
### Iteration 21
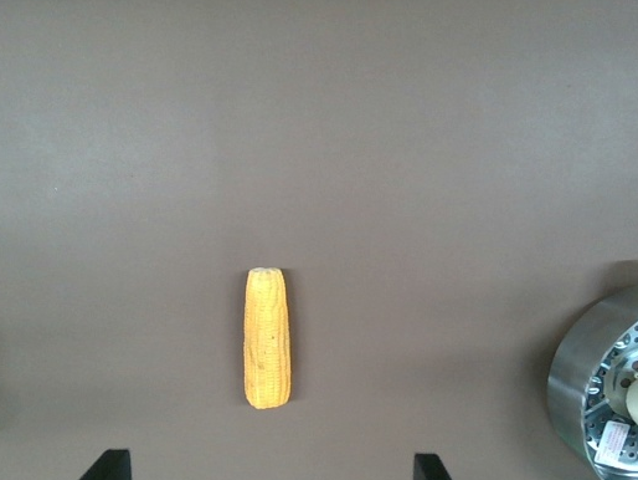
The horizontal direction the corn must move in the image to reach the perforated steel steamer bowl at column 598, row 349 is right.

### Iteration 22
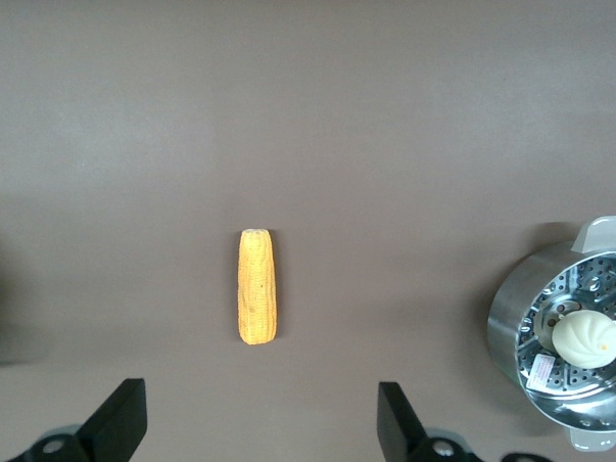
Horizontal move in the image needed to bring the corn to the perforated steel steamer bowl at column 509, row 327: right.

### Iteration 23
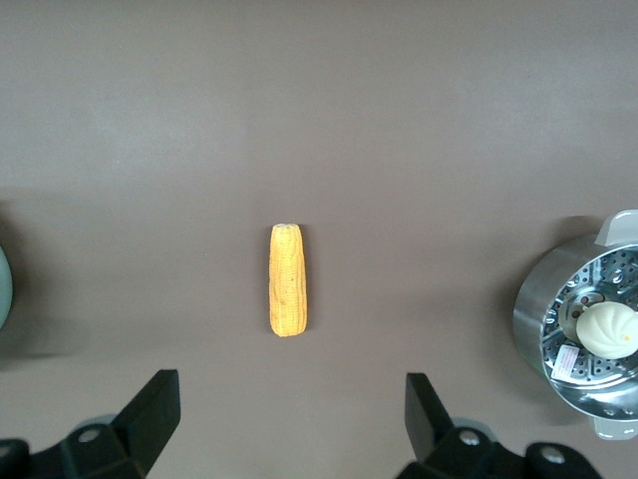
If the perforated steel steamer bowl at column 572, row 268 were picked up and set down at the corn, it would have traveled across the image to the left.
